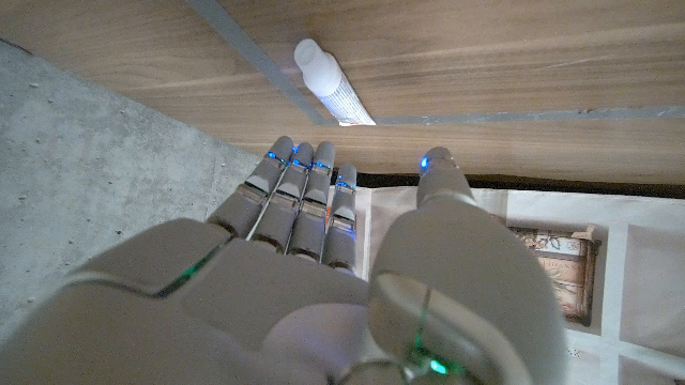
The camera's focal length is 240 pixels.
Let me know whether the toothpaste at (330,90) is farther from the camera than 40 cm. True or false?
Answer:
false
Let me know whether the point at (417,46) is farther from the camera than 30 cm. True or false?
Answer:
false
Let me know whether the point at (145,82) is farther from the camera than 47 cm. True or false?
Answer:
false
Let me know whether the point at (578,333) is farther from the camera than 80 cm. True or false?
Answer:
false
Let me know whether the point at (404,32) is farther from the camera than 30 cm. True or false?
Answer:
false
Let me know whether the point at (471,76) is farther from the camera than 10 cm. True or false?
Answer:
true
